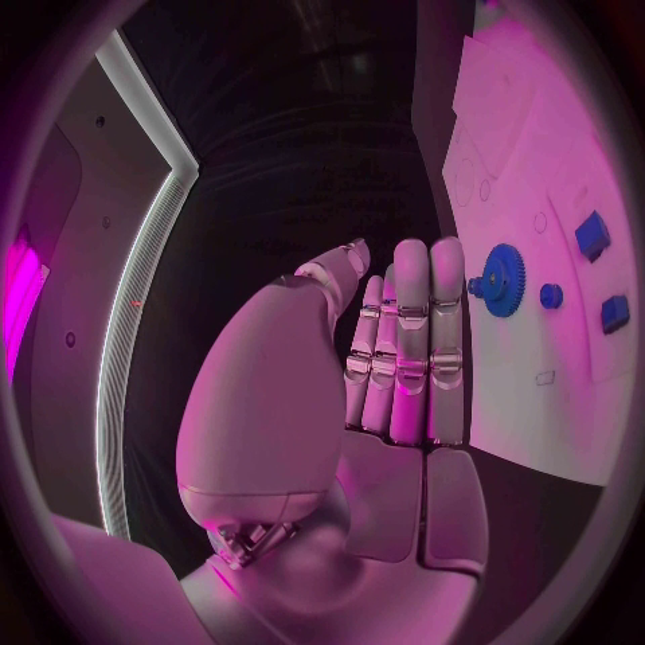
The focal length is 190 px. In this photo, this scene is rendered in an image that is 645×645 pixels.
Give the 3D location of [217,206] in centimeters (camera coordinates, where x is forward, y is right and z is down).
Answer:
(92.0, -66.7, -57.5)

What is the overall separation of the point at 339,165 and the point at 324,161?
0.08 metres

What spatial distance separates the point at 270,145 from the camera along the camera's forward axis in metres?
0.84

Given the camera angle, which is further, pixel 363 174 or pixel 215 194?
pixel 215 194

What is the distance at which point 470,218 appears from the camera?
195 millimetres

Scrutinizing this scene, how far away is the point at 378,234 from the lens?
616 millimetres

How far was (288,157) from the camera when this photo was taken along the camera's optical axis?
790mm

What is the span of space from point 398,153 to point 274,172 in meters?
0.61

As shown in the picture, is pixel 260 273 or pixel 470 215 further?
pixel 260 273

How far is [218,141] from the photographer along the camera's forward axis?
0.98m

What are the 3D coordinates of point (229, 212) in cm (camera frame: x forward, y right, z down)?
(86.9, -53.9, -49.3)

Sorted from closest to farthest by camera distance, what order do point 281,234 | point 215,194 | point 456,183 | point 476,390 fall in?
point 476,390 → point 456,183 → point 281,234 → point 215,194

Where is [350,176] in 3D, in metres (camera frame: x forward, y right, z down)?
(0.677, 0.104, -0.497)

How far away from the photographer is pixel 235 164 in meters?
0.93

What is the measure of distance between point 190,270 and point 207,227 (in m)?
0.23

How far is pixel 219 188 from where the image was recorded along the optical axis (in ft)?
3.10

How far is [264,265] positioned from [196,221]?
72.9 centimetres

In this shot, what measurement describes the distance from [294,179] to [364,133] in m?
0.38

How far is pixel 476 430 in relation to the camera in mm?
168

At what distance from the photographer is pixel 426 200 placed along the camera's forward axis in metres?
0.58

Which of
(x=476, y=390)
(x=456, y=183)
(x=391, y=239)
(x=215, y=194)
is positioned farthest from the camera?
(x=215, y=194)

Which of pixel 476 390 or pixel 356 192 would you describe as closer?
pixel 476 390

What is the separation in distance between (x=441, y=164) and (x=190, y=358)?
1.15 metres
